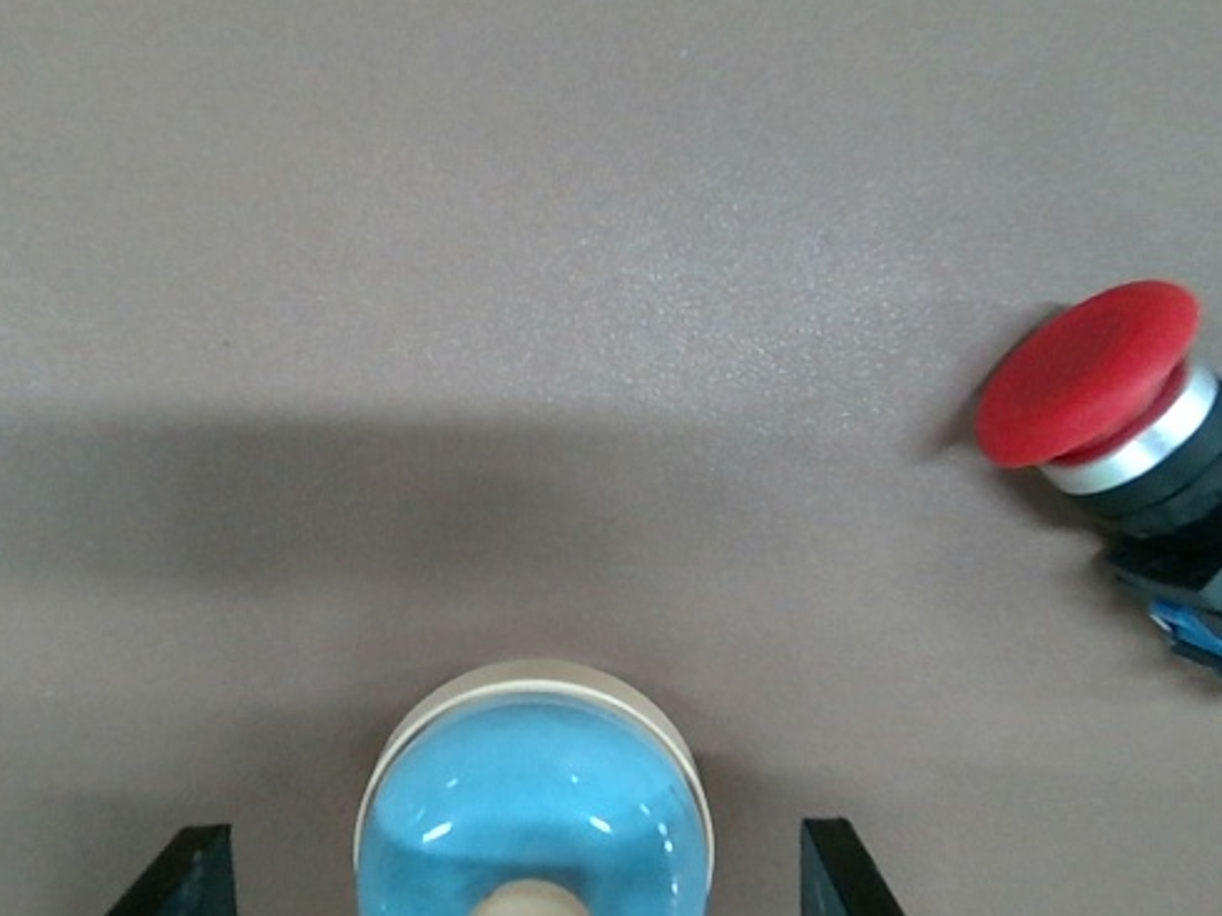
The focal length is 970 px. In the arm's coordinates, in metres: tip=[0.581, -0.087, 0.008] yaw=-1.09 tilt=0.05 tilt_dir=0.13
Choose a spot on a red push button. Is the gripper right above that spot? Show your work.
Red push button: pixel (1096, 387)
Going straight down, the gripper lands at: (517, 839)
Error right in the image ≈ 0.085 m
Error up in the image ≈ 0.075 m
Image right, in the arm's axes = (cos(yaw), sin(yaw)) = (cos(-1.09), sin(-1.09)) = (0.462, -0.887)
Image up, in the arm's axes = (-sin(yaw), cos(yaw)) = (0.887, 0.462)
Move = error right · image right + error up · image up = 0.085 · (0.462, -0.887) + 0.075 · (0.887, 0.462) = (0.106, -0.041) m
Goal = tip + move = (0.581, -0.087) + (0.106, -0.041) = (0.687, -0.128) m
Length of the move = √(0.106² + (-0.041)²) = 0.114 m
Lined up (within 0.02 m)? 0.114 ≥ 0.02, so no
